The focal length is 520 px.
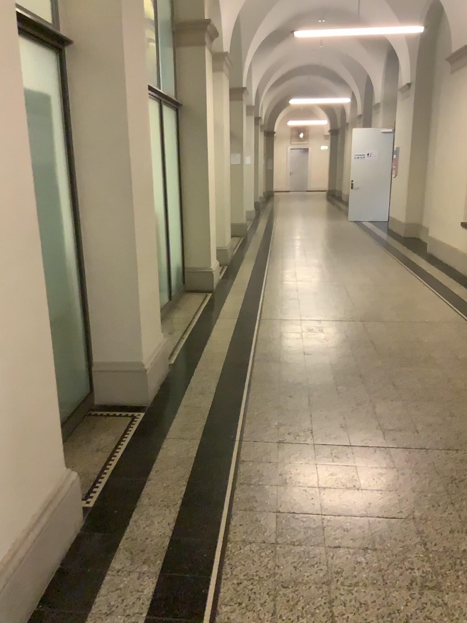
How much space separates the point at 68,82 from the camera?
116 inches

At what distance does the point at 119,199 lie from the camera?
3100 millimetres

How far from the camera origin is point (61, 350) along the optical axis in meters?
2.82

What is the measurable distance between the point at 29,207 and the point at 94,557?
137 cm

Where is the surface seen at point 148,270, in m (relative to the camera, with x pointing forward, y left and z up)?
(3.33, 0.54, 0.22)

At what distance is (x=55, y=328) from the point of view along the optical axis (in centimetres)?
280

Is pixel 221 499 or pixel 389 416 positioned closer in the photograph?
pixel 221 499

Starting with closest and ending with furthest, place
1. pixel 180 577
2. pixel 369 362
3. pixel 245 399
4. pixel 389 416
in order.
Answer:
1. pixel 180 577
2. pixel 389 416
3. pixel 245 399
4. pixel 369 362

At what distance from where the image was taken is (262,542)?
213 cm

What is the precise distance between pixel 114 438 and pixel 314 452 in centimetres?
113

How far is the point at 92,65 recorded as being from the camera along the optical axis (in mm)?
2926

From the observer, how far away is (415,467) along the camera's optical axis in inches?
104

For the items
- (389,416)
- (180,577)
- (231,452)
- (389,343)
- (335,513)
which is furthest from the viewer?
(389,343)

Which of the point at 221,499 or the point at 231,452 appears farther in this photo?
the point at 231,452

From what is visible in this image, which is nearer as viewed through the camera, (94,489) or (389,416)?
(94,489)

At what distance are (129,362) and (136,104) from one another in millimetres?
1572

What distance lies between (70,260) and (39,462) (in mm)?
1337

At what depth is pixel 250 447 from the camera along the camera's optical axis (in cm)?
285

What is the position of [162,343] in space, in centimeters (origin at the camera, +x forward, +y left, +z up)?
(449, 60, -33)

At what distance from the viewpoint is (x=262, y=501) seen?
239 centimetres

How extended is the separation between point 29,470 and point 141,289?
157 cm

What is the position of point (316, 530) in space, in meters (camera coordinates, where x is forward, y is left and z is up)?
(2.20, -0.35, -0.96)

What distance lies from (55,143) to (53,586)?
6.99 ft
